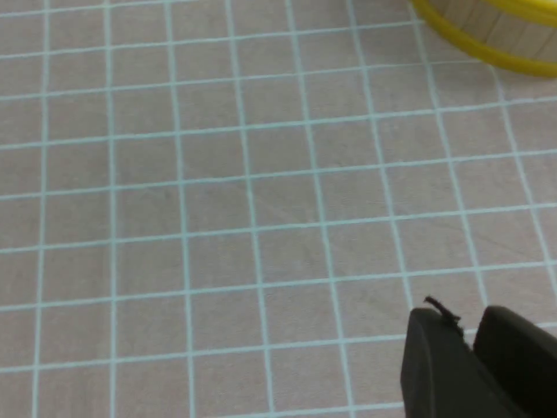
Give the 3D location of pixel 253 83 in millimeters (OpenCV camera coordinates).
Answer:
(-18, -93, 391)

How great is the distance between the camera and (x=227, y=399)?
31.4cm

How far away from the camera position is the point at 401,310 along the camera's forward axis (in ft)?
1.10

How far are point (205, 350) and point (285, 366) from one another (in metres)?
0.05

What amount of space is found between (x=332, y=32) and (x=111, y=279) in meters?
0.24

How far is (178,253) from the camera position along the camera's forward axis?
346 millimetres

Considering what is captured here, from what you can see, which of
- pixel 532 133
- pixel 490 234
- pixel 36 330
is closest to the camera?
pixel 36 330

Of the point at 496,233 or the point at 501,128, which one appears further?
the point at 501,128

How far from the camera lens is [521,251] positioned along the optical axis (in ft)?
1.14

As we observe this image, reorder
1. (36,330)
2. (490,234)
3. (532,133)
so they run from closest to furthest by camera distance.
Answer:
1. (36,330)
2. (490,234)
3. (532,133)

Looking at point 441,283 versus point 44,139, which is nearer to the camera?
point 441,283

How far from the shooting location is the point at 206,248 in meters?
0.35

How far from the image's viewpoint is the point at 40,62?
0.40 m

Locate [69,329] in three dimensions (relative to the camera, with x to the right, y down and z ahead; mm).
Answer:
(-133, 77, 328)

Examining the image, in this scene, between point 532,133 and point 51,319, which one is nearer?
point 51,319

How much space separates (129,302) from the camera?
33.4 cm

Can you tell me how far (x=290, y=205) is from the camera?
1.178 ft

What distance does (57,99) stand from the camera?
38.5 centimetres

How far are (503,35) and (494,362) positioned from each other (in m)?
0.33

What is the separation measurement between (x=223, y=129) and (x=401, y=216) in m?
0.14

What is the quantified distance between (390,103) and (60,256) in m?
0.26

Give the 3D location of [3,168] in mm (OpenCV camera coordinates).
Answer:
(-195, -29, 366)

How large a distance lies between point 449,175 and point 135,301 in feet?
0.75
